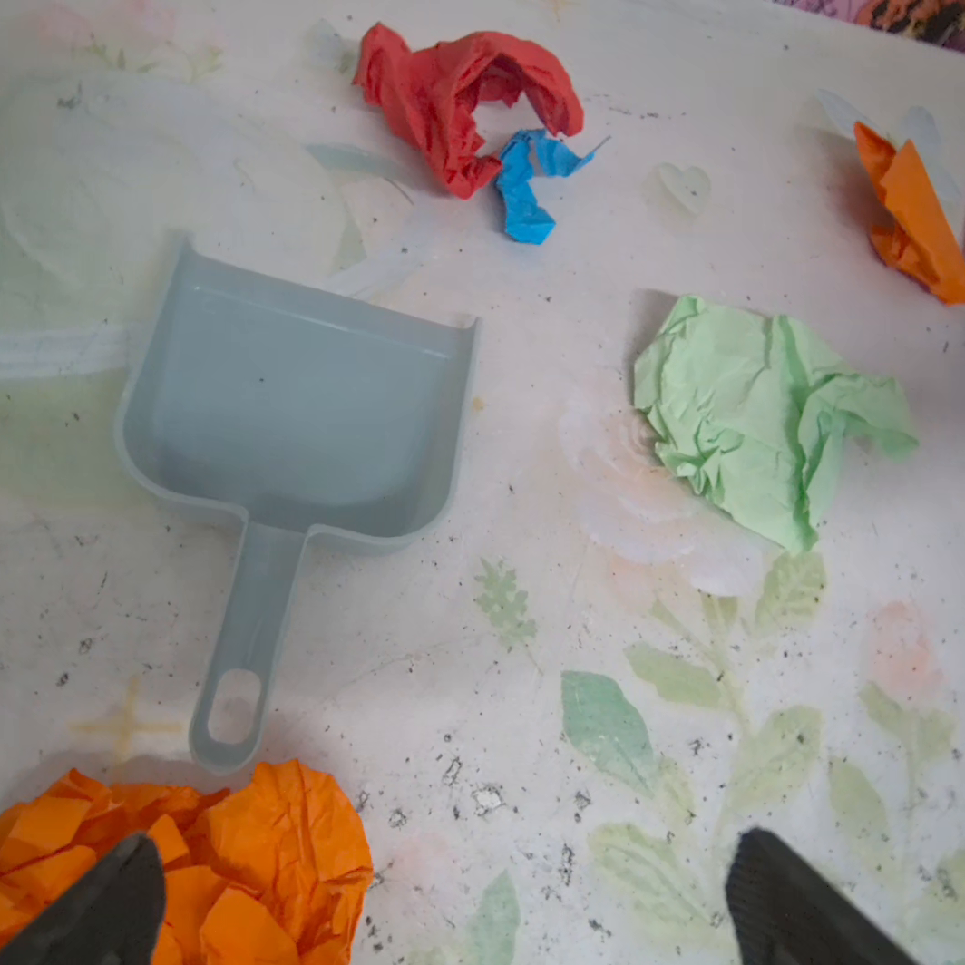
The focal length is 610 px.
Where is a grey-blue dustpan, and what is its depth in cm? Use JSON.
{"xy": [294, 416], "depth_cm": 24.8}
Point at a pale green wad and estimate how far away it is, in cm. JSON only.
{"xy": [752, 404], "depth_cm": 28.5}
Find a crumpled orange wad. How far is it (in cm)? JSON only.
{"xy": [243, 903], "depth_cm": 17.6}
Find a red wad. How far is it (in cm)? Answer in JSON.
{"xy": [451, 95], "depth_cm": 25.6}
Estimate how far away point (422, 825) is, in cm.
21.6
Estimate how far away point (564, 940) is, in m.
0.216
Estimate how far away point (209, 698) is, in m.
0.185
